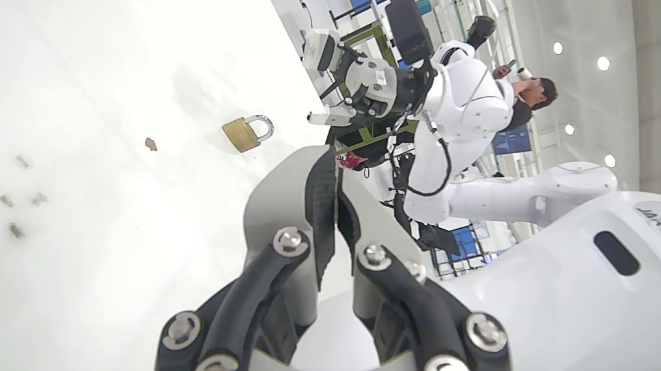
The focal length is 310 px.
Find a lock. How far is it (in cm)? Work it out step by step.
Pixel: (248, 134)
Edge pixels: (243, 116), (256, 146)
Span in the image = √((256 - 243)² + (146 - 116)²) = 33 px
Actual span ≈ 4.2 cm
Distance from the camera = focal length × actual span / span in the image = 310 × 4.2 / 33 = 39.5 cm
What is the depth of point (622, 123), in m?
4.468
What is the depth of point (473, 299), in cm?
41.6
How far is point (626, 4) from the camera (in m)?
3.605
